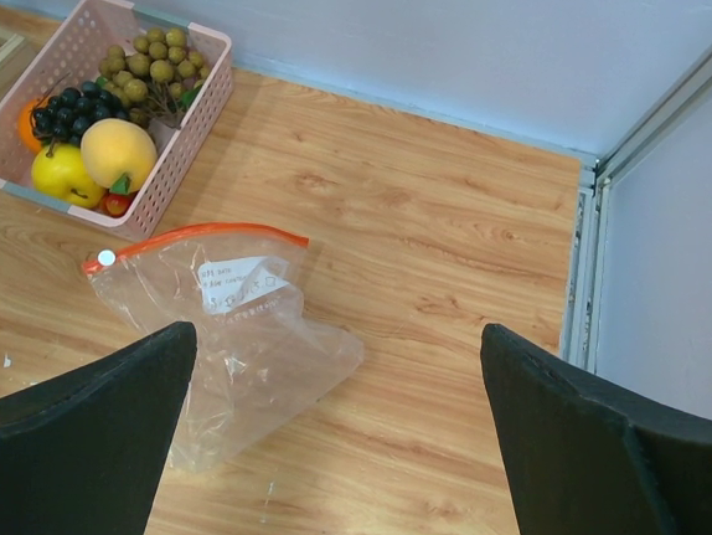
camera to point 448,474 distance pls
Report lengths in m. 0.53 meters
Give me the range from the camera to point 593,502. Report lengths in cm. 8 centimeters
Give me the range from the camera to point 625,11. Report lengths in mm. 516 millimeters
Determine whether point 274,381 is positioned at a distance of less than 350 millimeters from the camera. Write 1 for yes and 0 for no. 0
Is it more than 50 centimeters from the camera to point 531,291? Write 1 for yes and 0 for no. 1
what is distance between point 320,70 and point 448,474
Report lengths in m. 0.57 meters
